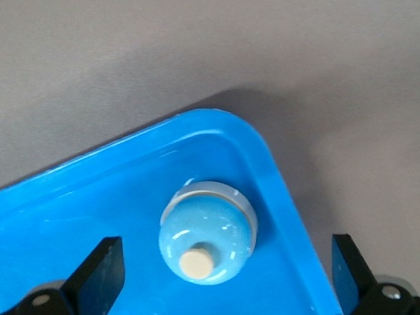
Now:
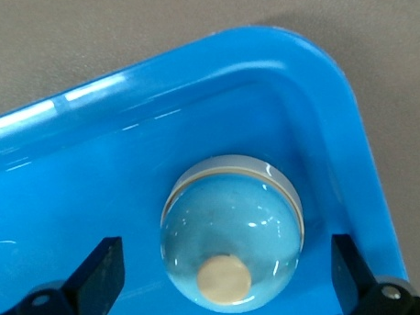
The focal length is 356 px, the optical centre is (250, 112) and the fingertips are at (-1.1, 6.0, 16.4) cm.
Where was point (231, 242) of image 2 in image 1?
[201, 240]
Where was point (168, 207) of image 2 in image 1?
[165, 215]
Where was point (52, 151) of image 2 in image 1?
[88, 182]
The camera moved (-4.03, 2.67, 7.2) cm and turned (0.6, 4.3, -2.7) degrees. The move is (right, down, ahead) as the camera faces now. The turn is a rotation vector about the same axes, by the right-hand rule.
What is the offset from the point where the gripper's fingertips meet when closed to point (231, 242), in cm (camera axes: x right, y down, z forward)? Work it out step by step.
Same point in image 1: (201, 240)
Lens distortion: small
With the camera's turn undone = (201, 240) rotated by (-0.6, -4.3, 2.7) degrees = (167, 243)
Parallax in x = 167 - 231 = -64 px
Pixels from centre = 167 - 250 = -83 px
Depth = (focal length * move right - pixels from centre * move ahead) / parallax = (356 * (-4.03) - (-83) * 7.2) / (-64) = (-1434.68 - (-597.6)) / (-64) = -837.08 / (-64) = 13.1 cm
Right of the camera = (x - centre x) * depth / focal length = (231 - 250) * 13.1 / 356 = -0.7 cm
Down from the camera = (y - centre y) * depth / focal length = (242 - 112) * 13.1 / 356 = 4.8 cm
Offset = (right, down, depth) - fingertips = (-0.7, 4.8, 13.1) - (-1.1, 6.0, 16.4) = (0.4, -1.2, -3.3) cm
Between the fingers? maybe
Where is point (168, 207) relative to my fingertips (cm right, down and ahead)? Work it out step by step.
Same point in image 1: (165, 215)
Lens distortion: small
With the camera's turn undone = (165, 215) rotated by (-0.6, -4.3, 2.7) degrees = (131, 216)
Parallax in x = 131 - 168 = -37 px
Pixels from centre = 131 - 250 = -119 px
Depth = (focal length * move right - pixels from centre * move ahead) / parallax = (356 * (-4.03) - (-119) * 7.2) / (-37) = (-1434.68 - (-856.8)) / (-37) = -577.88 / (-37) = 15.6 cm
Right of the camera = (x - centre x) * depth / focal length = (168 - 250) * 15.6 / 356 = -3.6 cm
Down from the camera = (y - centre y) * depth / focal length = (207 - 112) * 15.6 / 356 = 4.2 cm
Offset = (right, down, depth) - fingertips = (-3.6, 4.2, 15.6) - (-1.1, 6.0, 16.4) = (-2.5, -1.8, -0.8) cm
Between the fingers? no
